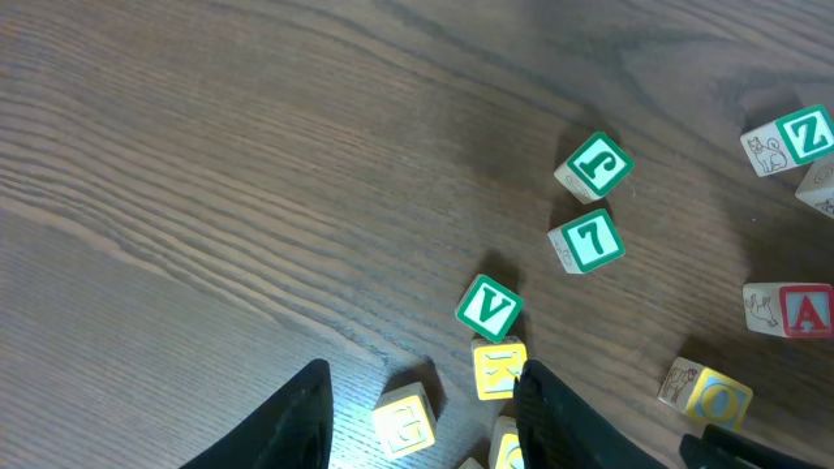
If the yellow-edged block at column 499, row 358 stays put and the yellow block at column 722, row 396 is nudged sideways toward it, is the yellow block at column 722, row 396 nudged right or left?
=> left
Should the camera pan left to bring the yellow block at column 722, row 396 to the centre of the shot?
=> no
